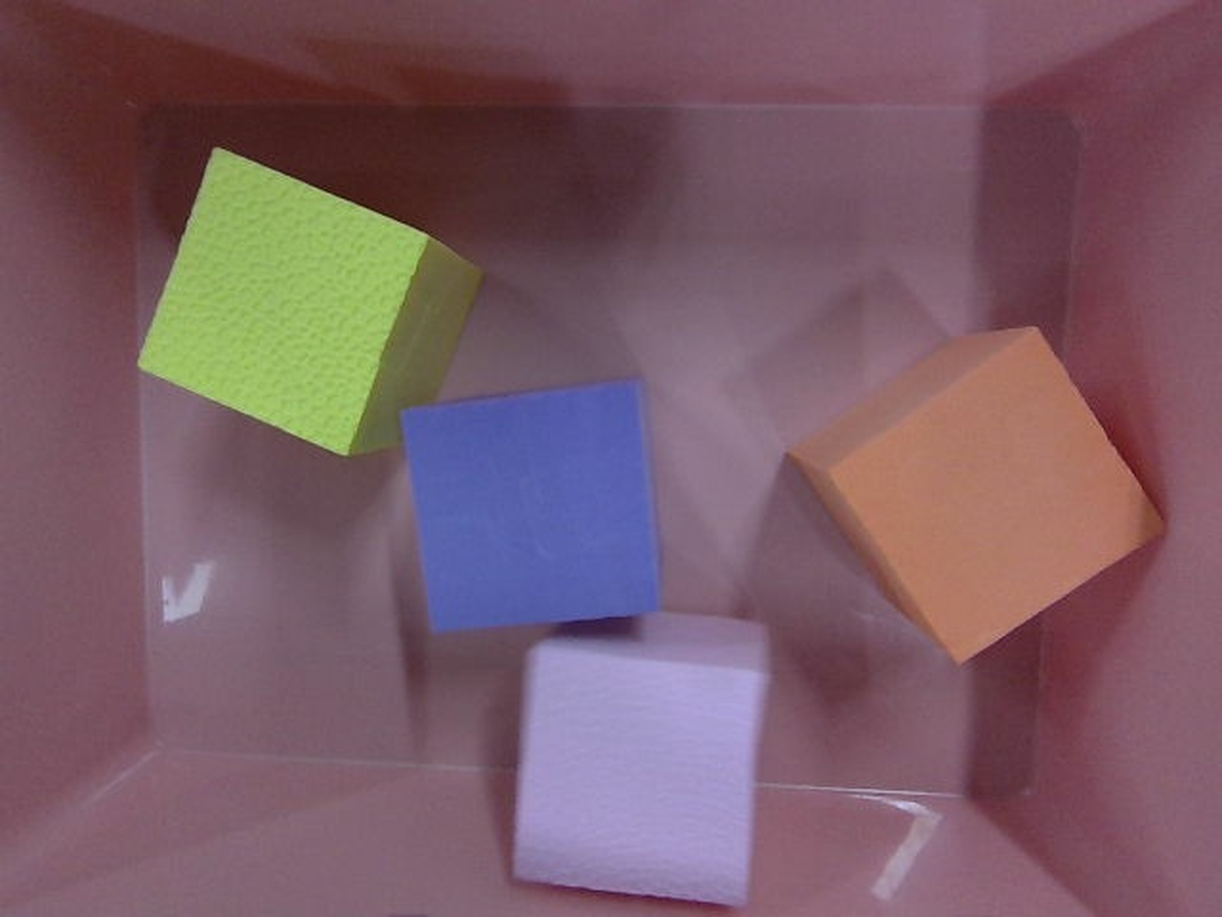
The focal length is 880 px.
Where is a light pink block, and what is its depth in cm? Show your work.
Position in the image: (642, 717)
Endpoints: (524, 741), (754, 764)
Span in pixels = sqrt((754 - 524)**2 + (764 - 741)**2) = 231 px
True span ~ 6.1 cm
Distance from the camera = focal length * true span / span in pixels = 880 * 6.1 / 231 = 23.2 cm
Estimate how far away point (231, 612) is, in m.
0.304
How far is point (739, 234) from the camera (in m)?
0.279
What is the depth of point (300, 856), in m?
0.256
